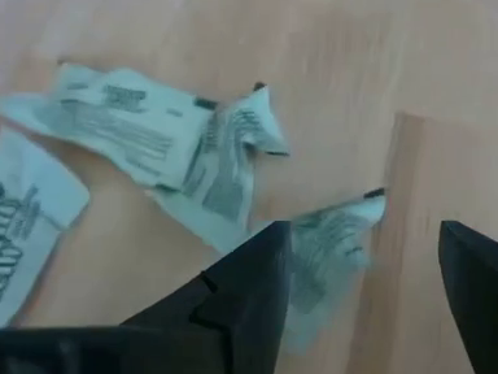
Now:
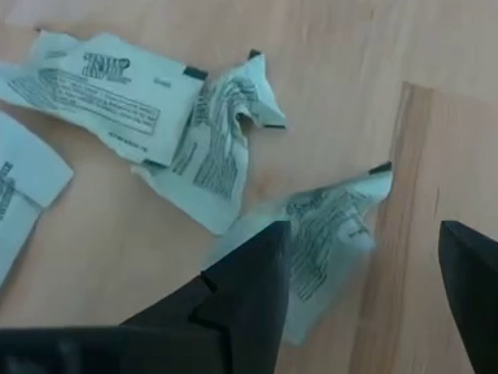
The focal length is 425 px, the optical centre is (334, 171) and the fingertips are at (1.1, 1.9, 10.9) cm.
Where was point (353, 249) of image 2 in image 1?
[349, 267]
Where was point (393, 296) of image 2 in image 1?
[386, 310]
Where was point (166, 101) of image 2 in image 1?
[178, 130]
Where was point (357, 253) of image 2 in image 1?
[353, 270]
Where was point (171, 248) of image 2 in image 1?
[181, 267]
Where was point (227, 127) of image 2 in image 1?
[234, 154]
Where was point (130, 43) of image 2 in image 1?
[146, 76]
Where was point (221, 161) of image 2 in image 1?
[228, 185]
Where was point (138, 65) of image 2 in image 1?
[153, 97]
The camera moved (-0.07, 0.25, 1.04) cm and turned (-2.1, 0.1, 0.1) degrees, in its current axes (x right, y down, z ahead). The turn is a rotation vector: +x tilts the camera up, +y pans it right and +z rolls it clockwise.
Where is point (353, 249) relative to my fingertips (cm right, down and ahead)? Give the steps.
Same point in image 1: (349, 267)
Lens distortion: small
With the camera's turn undone = (349, 267) rotated by (2.1, -0.1, -0.1) degrees = (348, 251)
Disparity in x = 348 − 353 = -5 px, too small to triangulate
Estimated depth ≈ 11.2 cm
Right of the camera = (x − centre x) × depth / focal length = (353 − 334) × 11.2 / 425 = 0.5 cm
Down from the camera = (y − centre y) × depth / focal length = (249 − 171) × 11.2 / 425 = 2.1 cm
Offset = (right, down, depth) − fingertips = (0.5, 2.1, 11.2) − (1.1, 1.9, 10.9) = (-0.6, 0.2, 0.3) cm
If I closed now, would that point be between the fingertips? yes
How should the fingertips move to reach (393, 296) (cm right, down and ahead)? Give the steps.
Same point in image 1: (386, 310)
Lens distortion: small
With the camera's turn undone = (386, 310) rotated by (2.1, -0.1, -0.1) degrees = (385, 293)
Disparity in x = 385 − 393 = -8 px, too small to triangulate
Estimated depth ≈ 11.6 cm
Right of the camera = (x − centre x) × depth / focal length = (393 − 334) × 11.6 / 425 = 1.6 cm
Down from the camera = (y − centre y) × depth / focal length = (296 − 171) × 11.6 / 425 = 3.4 cm
Offset = (right, down, depth) − fingertips = (1.6, 3.4, 11.6) − (1.1, 1.9, 10.9) = (0.5, 1.5, 0.7) cm
If I closed now, would that point be between the fingertips? maybe
